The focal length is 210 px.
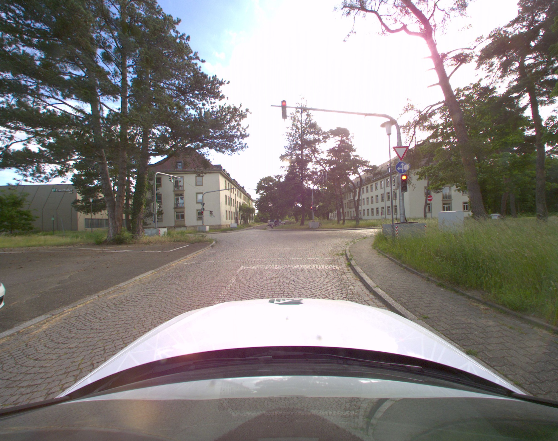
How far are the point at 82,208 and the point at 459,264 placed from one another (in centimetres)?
4548

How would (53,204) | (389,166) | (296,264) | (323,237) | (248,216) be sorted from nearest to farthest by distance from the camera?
(296,264) → (389,166) → (323,237) → (53,204) → (248,216)

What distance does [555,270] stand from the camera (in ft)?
10.4

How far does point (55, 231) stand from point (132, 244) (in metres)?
40.9

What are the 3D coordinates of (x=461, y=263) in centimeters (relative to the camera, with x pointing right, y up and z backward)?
(357, -87, -417)

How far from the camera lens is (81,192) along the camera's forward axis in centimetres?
3735

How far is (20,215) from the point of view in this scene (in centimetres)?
2909

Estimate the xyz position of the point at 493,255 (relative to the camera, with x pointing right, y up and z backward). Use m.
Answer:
(3.86, -0.66, -3.82)

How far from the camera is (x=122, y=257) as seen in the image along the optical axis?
9.59 metres

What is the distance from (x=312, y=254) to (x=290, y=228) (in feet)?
81.4

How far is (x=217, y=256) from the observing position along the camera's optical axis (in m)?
9.45

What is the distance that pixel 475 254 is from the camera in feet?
14.9

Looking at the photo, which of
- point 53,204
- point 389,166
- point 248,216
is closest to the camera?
point 389,166

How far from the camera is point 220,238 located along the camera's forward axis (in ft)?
66.3

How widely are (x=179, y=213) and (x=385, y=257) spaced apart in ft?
141

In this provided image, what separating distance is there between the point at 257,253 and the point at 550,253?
832cm

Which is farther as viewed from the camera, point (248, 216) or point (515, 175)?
point (248, 216)

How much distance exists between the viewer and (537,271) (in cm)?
325

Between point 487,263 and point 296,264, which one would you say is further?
point 296,264

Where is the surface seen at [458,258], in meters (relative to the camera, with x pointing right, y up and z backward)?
(3.60, -0.80, -4.28)

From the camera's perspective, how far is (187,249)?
39.5 ft

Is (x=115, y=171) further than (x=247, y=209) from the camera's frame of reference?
No

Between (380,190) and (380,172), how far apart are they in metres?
31.5
